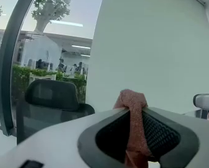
The camera sees the chair @ (51, 98) at a depth of 601 mm.
Relative to the camera, the point at (197, 74) sits at a depth of 749 mm.
The estimated distance from the point at (197, 74) to the chair @ (51, 98) is 1421 mm.
